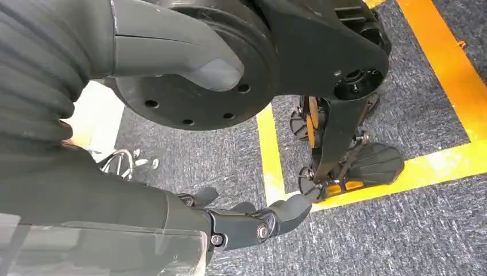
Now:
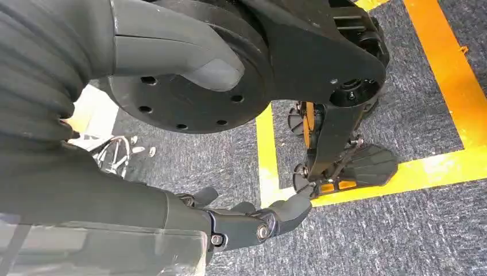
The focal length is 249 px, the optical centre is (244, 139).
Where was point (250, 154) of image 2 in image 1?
[253, 160]
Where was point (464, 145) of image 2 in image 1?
[470, 139]
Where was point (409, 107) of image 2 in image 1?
[411, 104]
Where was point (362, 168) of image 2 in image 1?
[368, 167]
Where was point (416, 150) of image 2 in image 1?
[422, 147]
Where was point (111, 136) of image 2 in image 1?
[114, 150]
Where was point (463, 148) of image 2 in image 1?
[469, 141]
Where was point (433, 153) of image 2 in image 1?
[439, 148]
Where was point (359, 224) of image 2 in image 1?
[369, 225]
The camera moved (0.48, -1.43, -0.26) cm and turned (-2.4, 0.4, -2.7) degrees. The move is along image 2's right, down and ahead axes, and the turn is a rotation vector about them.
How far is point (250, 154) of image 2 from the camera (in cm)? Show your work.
Match in image 1: (253, 160)
Lens distortion: small
Without the rotation = (253, 160) rotated by (2.4, -0.4, 2.7) degrees = (250, 150)
Disparity in y = 150 - 154 = -4 px, too small to triangulate
Estimated depth ≈ 86.9 cm
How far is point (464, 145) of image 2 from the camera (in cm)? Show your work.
Match in image 1: (470, 139)
Lens distortion: small
Without the rotation = (470, 139) rotated by (2.4, -0.4, 2.7) degrees = (467, 139)
Disparity in y = 139 - 145 = -6 px, too small to triangulate
Estimated depth ≈ 53.4 cm
